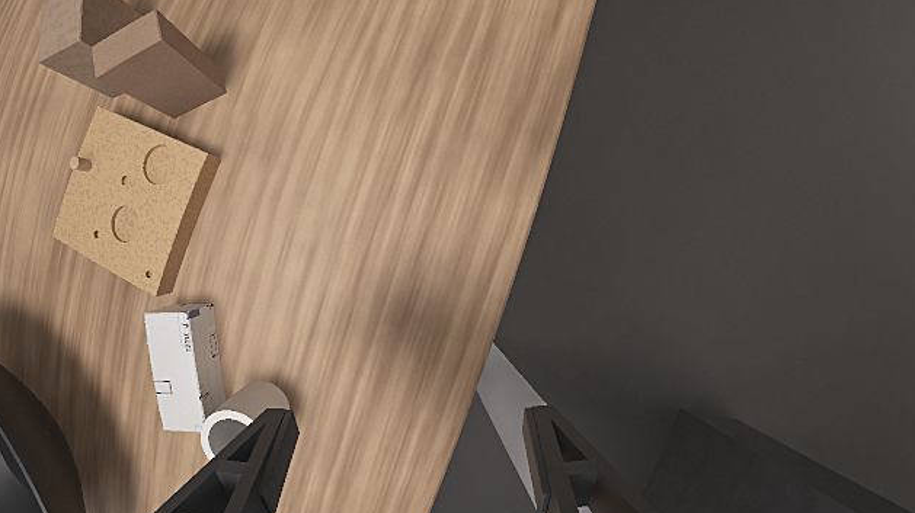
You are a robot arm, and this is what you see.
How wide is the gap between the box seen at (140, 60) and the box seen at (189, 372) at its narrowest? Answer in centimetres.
11.3 cm.
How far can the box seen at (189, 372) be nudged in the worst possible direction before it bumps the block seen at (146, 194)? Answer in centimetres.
0.7 cm.
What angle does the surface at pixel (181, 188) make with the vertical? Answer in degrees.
90°.
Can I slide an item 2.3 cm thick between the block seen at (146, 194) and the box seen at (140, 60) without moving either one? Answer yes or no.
No.
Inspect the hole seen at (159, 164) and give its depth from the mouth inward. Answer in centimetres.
0.4 cm.
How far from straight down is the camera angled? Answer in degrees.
7°.
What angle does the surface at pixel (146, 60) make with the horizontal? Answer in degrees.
90°.
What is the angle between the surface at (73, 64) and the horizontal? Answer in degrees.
90°.
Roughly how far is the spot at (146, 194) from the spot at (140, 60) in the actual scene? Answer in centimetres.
8.5 cm.
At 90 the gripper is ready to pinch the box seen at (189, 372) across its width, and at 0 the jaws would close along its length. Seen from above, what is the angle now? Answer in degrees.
89°.
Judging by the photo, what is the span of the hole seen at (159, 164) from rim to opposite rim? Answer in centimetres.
2.3 cm.
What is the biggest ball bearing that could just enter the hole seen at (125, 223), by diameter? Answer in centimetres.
2.1 cm.
